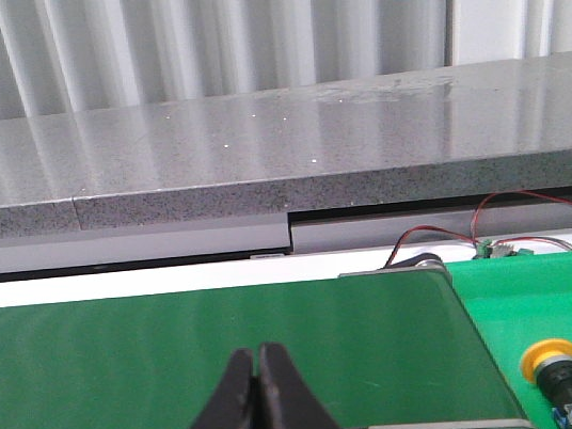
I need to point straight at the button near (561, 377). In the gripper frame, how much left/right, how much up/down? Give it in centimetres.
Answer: 18.7 right, then 12.2 down
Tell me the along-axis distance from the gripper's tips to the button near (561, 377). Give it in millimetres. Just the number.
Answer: 183
